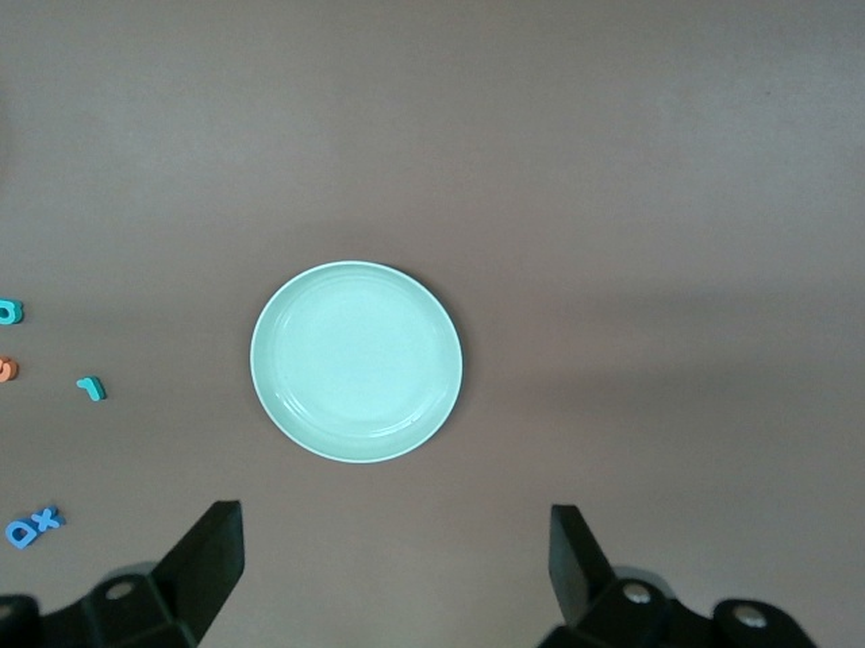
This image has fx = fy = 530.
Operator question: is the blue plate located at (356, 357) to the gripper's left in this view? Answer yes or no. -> yes
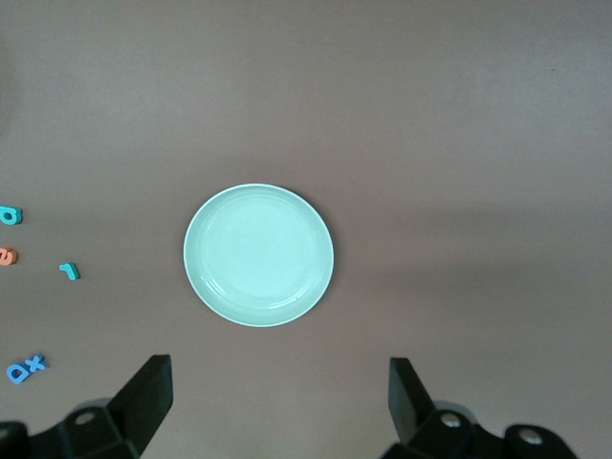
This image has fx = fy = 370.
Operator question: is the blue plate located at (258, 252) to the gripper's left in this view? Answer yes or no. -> yes
